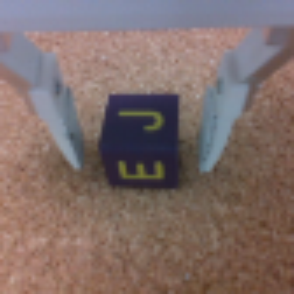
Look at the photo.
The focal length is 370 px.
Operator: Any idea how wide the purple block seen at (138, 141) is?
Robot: Roughly 3.4 cm
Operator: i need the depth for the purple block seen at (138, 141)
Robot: Roughly 17.0 cm
